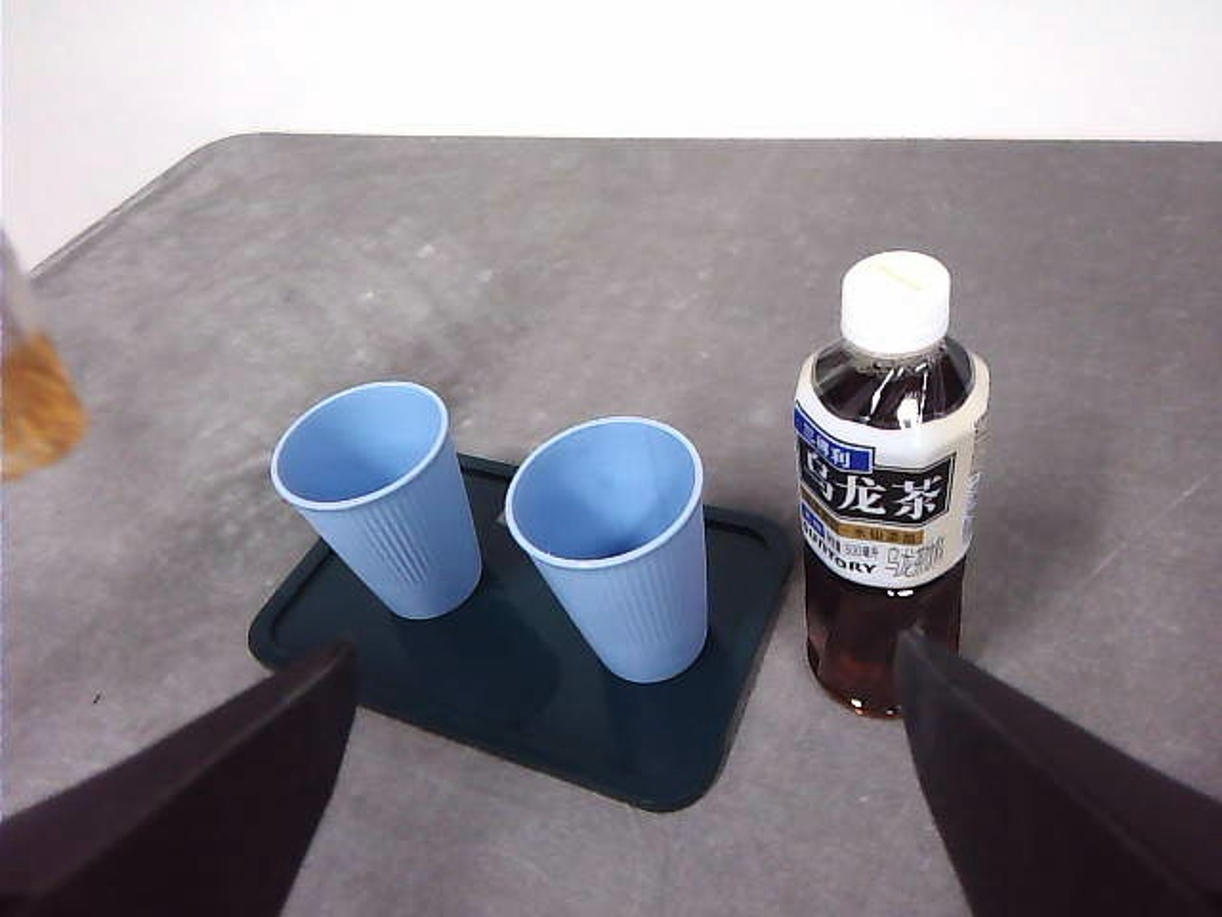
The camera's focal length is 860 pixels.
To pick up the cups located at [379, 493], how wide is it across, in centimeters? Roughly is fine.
~7 cm

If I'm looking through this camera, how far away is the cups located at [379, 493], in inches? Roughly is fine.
~15 in

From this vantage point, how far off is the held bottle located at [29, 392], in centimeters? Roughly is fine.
~33 cm

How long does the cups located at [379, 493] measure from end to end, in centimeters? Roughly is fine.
~12 cm

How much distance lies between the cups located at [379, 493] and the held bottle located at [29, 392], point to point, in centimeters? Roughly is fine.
~14 cm

